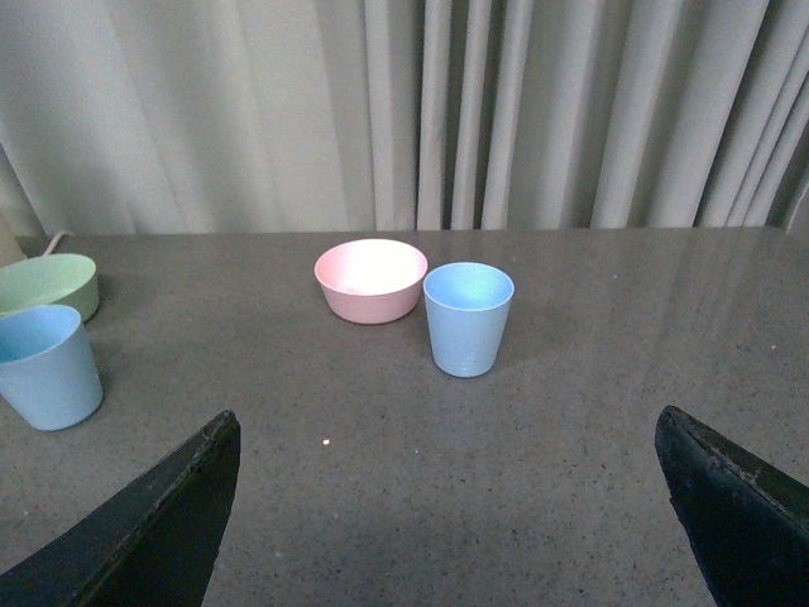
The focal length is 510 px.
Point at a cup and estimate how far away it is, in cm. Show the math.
Pixel: (468, 296)
Endpoints: (446, 372), (475, 263)
Size in pixels = sqrt((475 - 446)^2 + (372 - 263)^2) = 113 px
True size ≈ 10.1 cm
Depth = focal length * true size / size in pixels = 510 * 10.1 / 113 = 45.6 cm
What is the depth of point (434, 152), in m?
0.64
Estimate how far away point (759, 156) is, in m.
0.63
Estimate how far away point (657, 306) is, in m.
0.54
